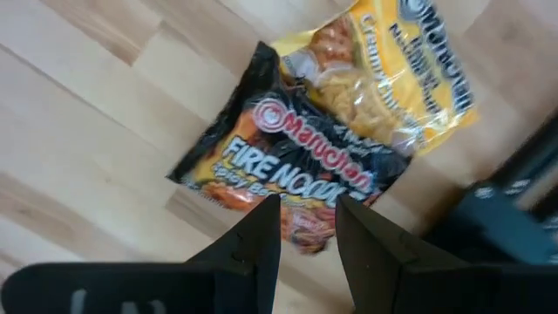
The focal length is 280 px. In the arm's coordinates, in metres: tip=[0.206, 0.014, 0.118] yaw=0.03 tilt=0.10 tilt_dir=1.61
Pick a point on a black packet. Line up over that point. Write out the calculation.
Black packet: at (288, 166)
Where the gripper would land: (298, 154)
Gap right in the image: about -0.007 m
Gap up in the image: about -0.009 m
Image right, in the arm's axes = (cos(yaw), sin(yaw)) = (cos(0.03), sin(0.03)) = (1.000, 0.030)
Image up, in the arm's axes = (-sin(yaw), cos(yaw)) = (-0.030, 1.000)
Move = gap right * image right + gap up * image up = -0.007 * (1.000, 0.030) + (-0.009) * (-0.030, 1.000) = (-0.007, -0.009) m
Target = tip + move = (0.206, 0.014) + (-0.007, -0.009) = (0.199, 0.005) m
Length of the move = sqrt((-0.007)^2 + (-0.009)^2) = 0.011 m
Lined up before moving (within 0.02 m)? 0.011 < 0.02, so yes
